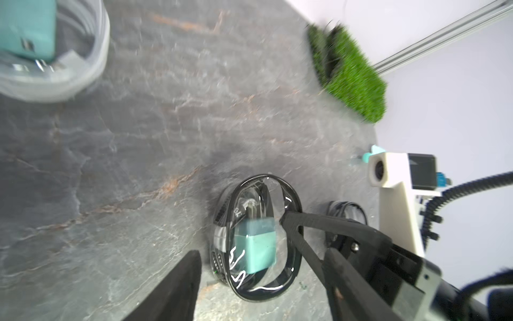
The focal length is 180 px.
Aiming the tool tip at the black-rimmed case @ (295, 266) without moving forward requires 33 millimetres to the right and 69 millimetres down.
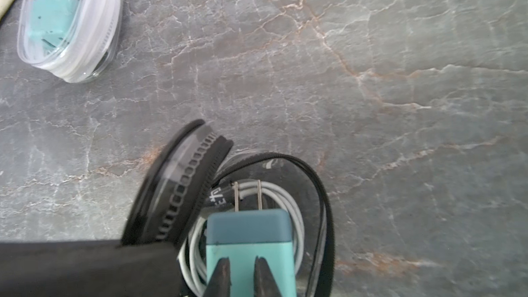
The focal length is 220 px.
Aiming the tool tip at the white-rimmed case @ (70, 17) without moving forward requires 138 millimetres to the left and 94 millimetres up.
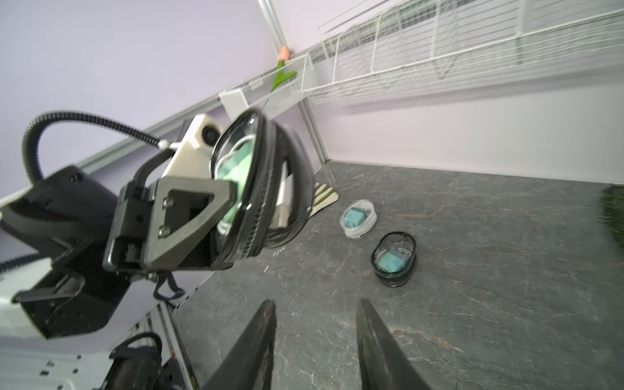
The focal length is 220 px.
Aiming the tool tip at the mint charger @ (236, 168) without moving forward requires 54 millimetres to the left and 33 millimetres up.
